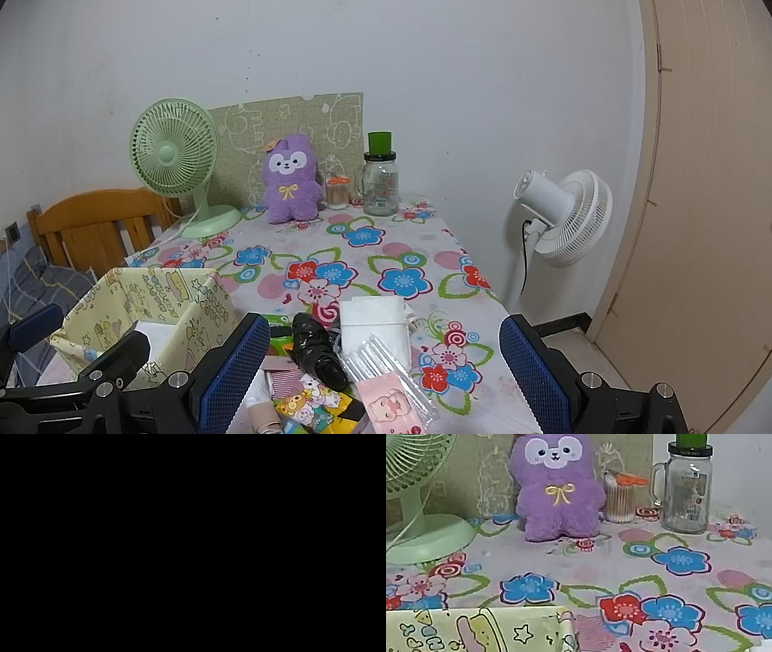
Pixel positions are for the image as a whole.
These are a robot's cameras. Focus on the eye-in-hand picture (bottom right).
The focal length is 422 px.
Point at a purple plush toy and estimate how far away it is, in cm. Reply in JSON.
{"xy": [558, 476], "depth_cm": 62.2}
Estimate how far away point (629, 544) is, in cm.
62.3
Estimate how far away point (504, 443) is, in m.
0.705
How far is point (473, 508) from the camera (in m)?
0.757
